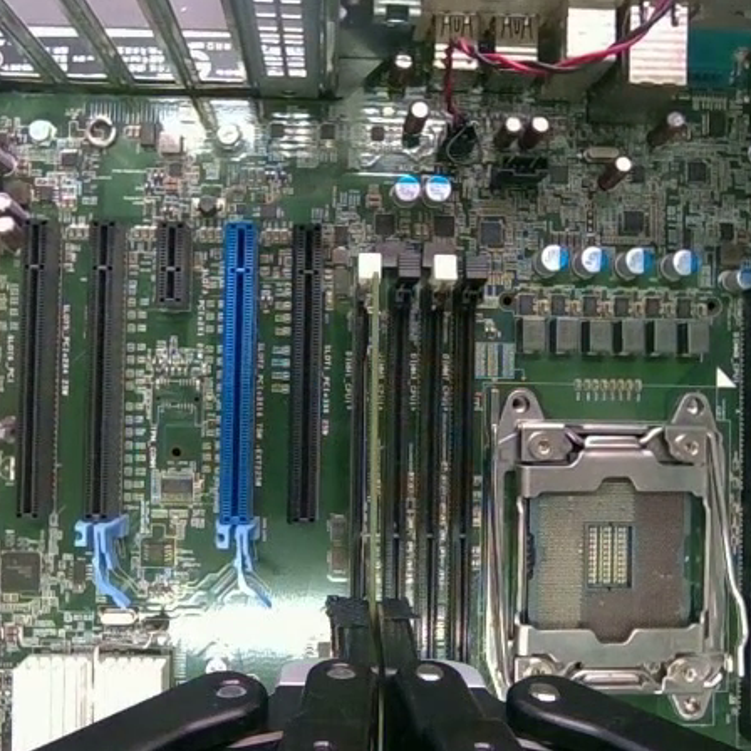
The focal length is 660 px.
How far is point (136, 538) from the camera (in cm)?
20.4
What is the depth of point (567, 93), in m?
0.205
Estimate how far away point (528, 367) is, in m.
0.208
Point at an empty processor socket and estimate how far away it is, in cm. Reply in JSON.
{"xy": [614, 540], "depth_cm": 20.5}
